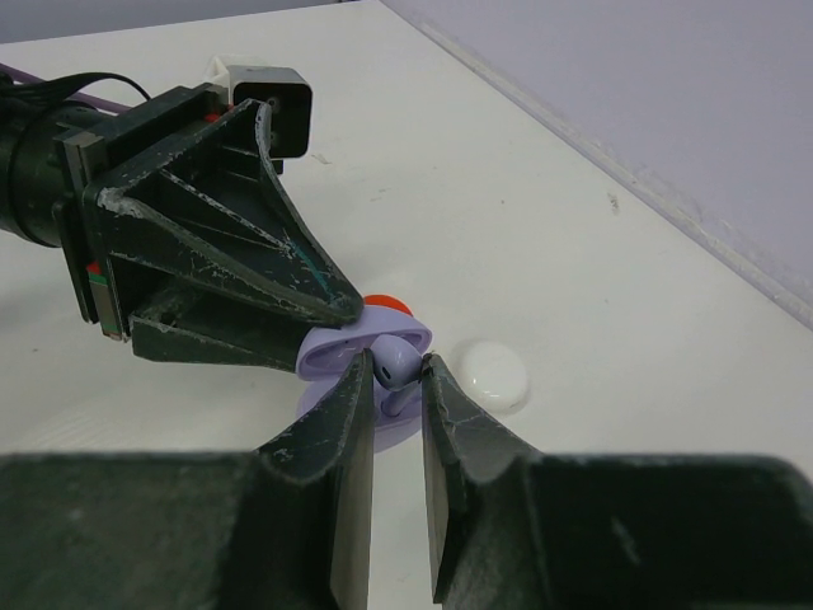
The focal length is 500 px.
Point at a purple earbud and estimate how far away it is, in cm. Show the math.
Position in the image: (396, 365)
Edges: (373, 342), (413, 382)
Size in the image = sqrt((413 - 373)^2 + (382 - 342)^2) = 57 px
Physical size: about 1.7 cm
Depth = focal length * physical size / size in the image = 500 * 1.7 / 57 = 14.9 cm
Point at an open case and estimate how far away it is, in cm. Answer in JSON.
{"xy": [337, 347], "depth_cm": 15.6}
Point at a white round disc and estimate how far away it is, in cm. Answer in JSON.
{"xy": [496, 375], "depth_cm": 32.2}
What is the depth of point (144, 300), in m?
0.17
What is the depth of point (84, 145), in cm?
14.1
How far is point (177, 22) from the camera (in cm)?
58.0
